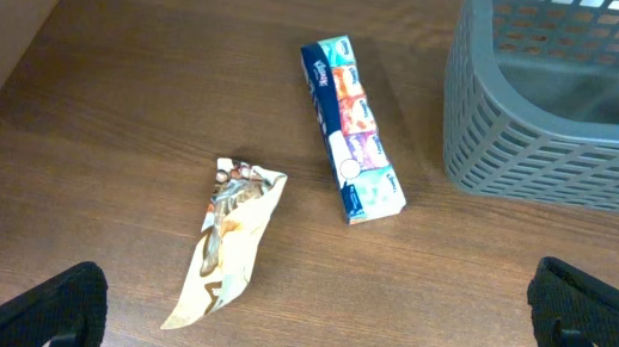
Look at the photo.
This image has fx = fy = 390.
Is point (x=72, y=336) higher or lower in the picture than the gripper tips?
Point (x=72, y=336) is lower in the picture.
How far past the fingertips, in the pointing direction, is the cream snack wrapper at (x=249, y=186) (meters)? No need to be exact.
Still 0.34m.
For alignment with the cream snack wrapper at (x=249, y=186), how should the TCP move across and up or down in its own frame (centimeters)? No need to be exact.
Aligning the claw with the cream snack wrapper at (x=249, y=186) in the gripper frame takes 11cm to the left and 18cm down.
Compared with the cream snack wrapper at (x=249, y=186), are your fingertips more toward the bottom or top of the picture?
The fingertips are closer to the bottom edge than the cream snack wrapper at (x=249, y=186).
